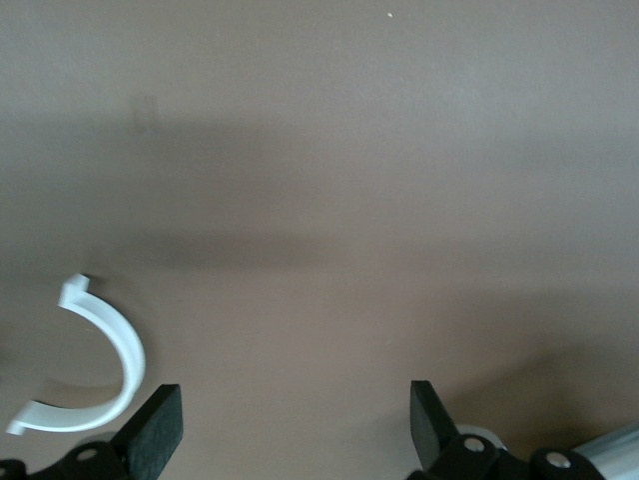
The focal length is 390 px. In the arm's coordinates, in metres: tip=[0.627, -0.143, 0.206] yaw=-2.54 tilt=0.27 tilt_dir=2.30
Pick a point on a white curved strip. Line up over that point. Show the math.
White curved strip: at (36, 415)
Going straight down, the gripper lands at: (302, 232)
Offset right in the picture ≈ -0.289 m
Offset up in the picture ≈ -0.188 m
Picture right, in the arm's axes = (cos(yaw), sin(yaw)) = (cos(-2.54), sin(-2.54)) = (-0.824, -0.566)
Picture up, in the arm's axes = (-sin(yaw), cos(yaw)) = (0.566, -0.824)
Move = offset right * picture right + offset up * picture up = -0.289 * (-0.824, -0.566) + (-0.188) * (0.566, -0.824) = (0.132, 0.318) m
New position = tip + move = (0.627, -0.143) + (0.132, 0.318) = (0.759, 0.175) m
Distance to move = sqrt(0.132^2 + 0.318^2) = 0.344 m
Already lined up (within 0.02 m)? 0.344 >= 0.02, so no
